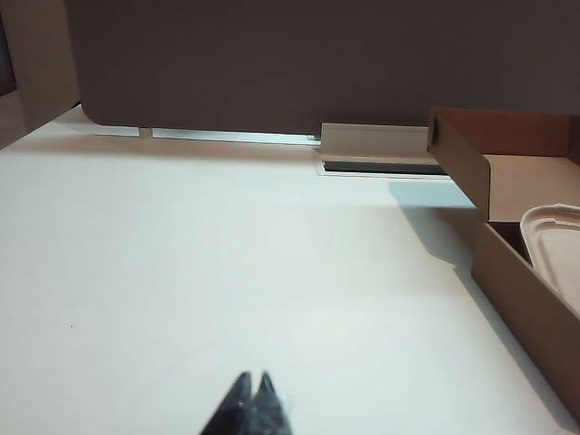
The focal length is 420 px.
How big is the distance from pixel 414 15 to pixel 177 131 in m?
0.463

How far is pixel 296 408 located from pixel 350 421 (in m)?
0.036

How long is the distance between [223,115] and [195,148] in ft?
0.267

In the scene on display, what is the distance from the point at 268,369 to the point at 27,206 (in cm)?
39.1

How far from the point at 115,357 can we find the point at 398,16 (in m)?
0.640

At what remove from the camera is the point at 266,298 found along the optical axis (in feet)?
1.261

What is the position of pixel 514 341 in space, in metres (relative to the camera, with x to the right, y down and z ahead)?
(0.187, 0.103, 0.351)

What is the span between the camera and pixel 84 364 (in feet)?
1.014

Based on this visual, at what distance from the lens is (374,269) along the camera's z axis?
43.6 cm

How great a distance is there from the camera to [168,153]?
0.717 m

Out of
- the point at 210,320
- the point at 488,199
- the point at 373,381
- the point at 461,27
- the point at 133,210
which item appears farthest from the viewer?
the point at 461,27

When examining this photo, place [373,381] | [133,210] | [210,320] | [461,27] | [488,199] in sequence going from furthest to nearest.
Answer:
[461,27] > [133,210] > [488,199] > [210,320] > [373,381]

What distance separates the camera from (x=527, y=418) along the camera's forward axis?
11.16 inches

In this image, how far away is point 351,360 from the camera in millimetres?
323

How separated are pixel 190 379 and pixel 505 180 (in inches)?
16.92

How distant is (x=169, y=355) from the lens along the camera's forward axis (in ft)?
1.050

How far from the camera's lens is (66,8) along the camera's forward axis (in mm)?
727

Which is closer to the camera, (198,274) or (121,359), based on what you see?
(121,359)

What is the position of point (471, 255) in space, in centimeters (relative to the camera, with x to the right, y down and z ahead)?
(20.1, 4.3, 47.0)

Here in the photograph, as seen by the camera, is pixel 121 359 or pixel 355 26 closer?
pixel 121 359

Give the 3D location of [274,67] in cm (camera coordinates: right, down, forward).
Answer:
(-2.6, -25.6, 73.0)

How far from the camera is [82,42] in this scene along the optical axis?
0.729 m

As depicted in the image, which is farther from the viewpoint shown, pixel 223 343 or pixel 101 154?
pixel 101 154
